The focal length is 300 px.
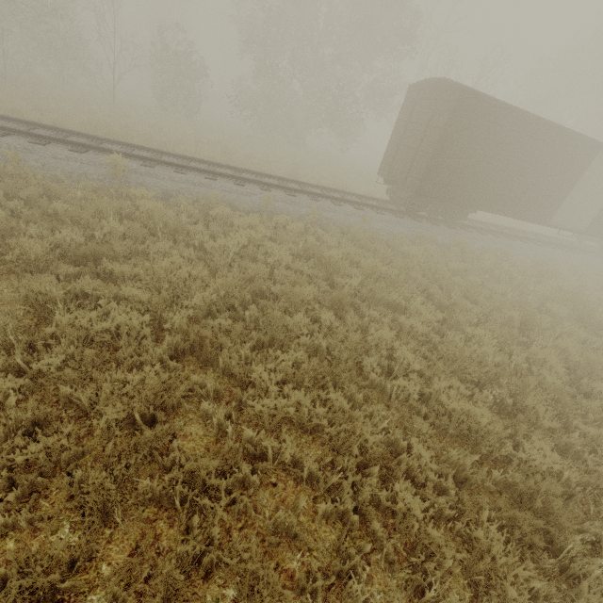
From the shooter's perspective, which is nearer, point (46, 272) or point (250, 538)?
point (250, 538)

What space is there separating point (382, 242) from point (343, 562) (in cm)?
885

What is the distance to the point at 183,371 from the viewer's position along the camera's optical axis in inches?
171

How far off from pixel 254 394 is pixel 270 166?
50.0 ft

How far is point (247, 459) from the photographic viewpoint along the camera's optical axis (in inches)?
139

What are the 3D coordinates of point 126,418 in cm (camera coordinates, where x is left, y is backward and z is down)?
(198, -341, 133)

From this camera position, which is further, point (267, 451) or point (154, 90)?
point (154, 90)

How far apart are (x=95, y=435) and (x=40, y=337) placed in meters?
1.84

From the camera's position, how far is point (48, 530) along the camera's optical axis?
2.60m

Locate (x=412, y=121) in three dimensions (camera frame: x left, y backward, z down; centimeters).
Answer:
(-455, -1240, -742)

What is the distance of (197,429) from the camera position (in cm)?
369

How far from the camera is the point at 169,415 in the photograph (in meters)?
3.74

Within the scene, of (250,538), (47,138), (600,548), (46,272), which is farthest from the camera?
(47,138)

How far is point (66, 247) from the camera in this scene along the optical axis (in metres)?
5.54

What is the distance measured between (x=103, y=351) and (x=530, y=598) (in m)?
5.58

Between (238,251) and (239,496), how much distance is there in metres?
5.54

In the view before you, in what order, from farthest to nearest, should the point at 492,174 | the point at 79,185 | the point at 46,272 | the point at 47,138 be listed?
the point at 492,174, the point at 47,138, the point at 79,185, the point at 46,272

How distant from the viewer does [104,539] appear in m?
2.64

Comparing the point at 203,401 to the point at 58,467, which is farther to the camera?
the point at 203,401

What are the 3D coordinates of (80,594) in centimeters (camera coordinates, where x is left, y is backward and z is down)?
(172, -234, 228)

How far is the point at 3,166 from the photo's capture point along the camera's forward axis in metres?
7.83

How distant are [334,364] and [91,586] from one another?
140 inches

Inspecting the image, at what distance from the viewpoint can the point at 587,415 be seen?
560cm
